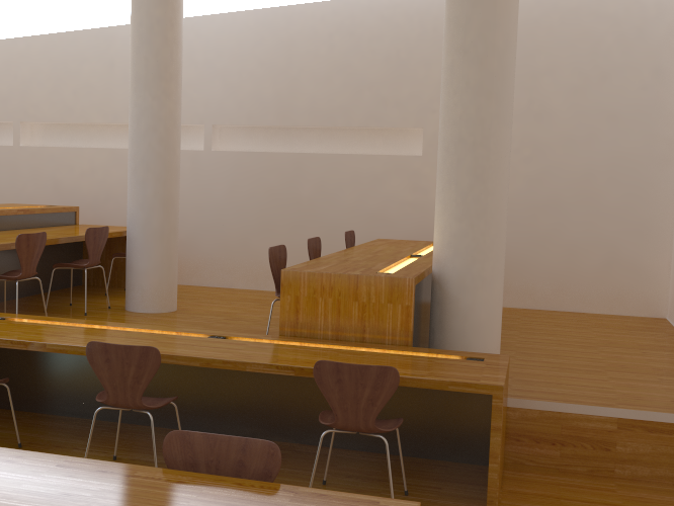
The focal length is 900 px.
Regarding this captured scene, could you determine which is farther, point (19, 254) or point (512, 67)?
point (19, 254)

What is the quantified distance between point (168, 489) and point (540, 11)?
6754 mm

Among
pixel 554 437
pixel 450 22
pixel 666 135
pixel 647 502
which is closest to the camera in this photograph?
pixel 647 502

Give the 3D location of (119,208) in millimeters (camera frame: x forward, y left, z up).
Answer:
(9254, 2268, 460)

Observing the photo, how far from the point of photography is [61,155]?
9.36 m

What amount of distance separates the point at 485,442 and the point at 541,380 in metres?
0.69

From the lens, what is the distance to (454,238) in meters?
5.31

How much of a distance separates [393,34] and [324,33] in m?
0.67

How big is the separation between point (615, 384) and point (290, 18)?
4994 mm

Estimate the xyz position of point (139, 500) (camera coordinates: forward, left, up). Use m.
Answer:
(2.44, 0.54, -0.68)

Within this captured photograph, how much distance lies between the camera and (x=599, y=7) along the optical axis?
8.11 metres

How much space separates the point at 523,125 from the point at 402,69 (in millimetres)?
1243

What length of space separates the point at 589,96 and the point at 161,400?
532cm

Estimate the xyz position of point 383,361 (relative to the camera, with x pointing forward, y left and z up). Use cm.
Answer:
(450, -23, -54)

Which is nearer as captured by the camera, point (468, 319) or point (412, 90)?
point (468, 319)

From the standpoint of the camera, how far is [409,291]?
16.2ft

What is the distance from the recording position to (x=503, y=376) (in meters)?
4.28

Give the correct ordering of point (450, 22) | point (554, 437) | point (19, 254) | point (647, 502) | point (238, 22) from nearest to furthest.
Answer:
1. point (647, 502)
2. point (554, 437)
3. point (450, 22)
4. point (19, 254)
5. point (238, 22)

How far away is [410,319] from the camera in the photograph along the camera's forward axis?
4.96m

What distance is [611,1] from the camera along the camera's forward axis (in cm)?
807

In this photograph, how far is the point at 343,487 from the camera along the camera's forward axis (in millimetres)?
4415

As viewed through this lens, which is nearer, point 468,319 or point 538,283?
point 468,319

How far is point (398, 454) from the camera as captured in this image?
4.98 meters
